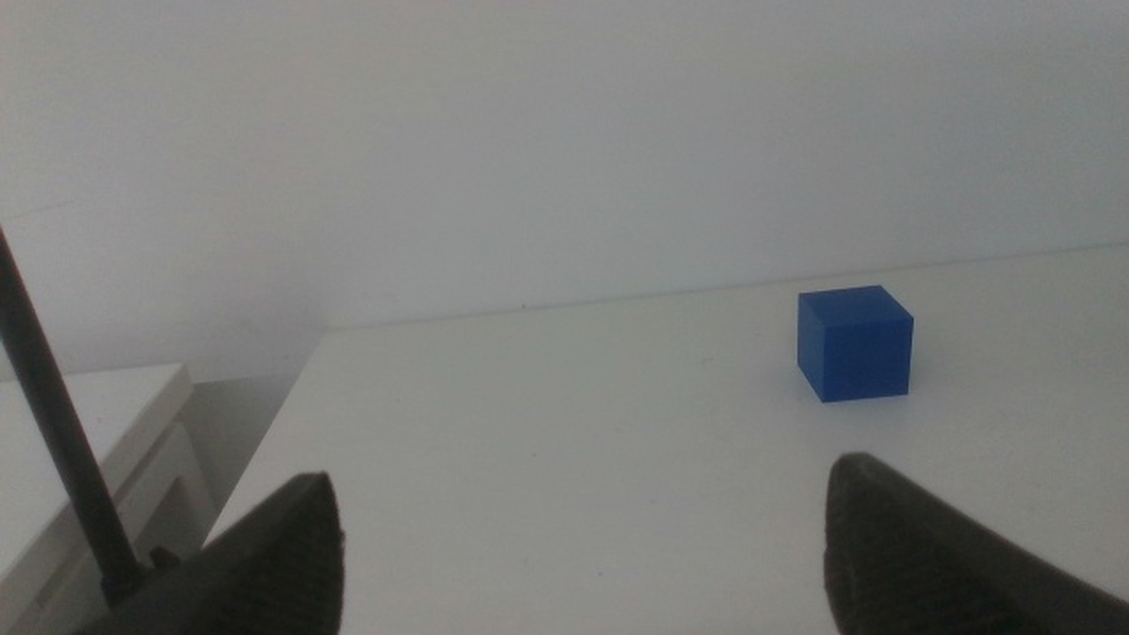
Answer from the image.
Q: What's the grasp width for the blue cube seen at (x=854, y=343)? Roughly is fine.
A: ~66 mm
